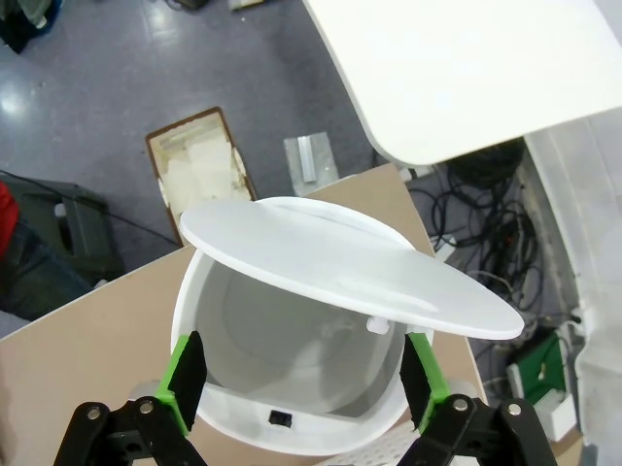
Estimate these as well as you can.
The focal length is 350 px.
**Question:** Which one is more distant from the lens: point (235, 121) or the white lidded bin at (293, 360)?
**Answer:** point (235, 121)

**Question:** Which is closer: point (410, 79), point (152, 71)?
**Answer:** point (410, 79)

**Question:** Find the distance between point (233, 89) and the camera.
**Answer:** 1209 mm

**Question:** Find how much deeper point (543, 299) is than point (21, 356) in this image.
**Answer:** 968 mm

